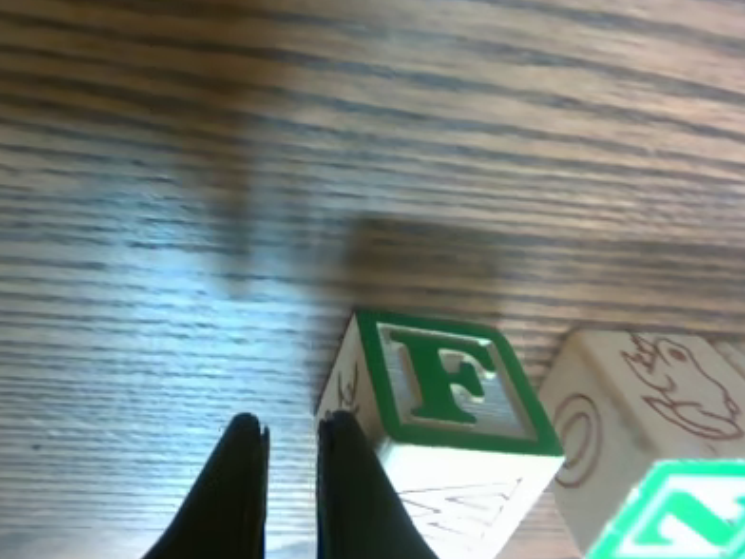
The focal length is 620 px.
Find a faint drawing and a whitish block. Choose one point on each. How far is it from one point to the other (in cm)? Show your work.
Faint drawing: at (692, 404), depth ≈ 10.5 cm
Whitish block: at (430, 385), depth ≈ 9.9 cm
Gap across the image ≈ 4.7 cm
Depth gap = 10.5 − 9.9 = 0.6 cm
Total distance = √(gap across the image² + depth gap²) = √(4.7² + 0.6²) = 4.7 cm
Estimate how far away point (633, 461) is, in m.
0.097
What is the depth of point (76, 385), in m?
0.118
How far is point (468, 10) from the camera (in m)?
0.085
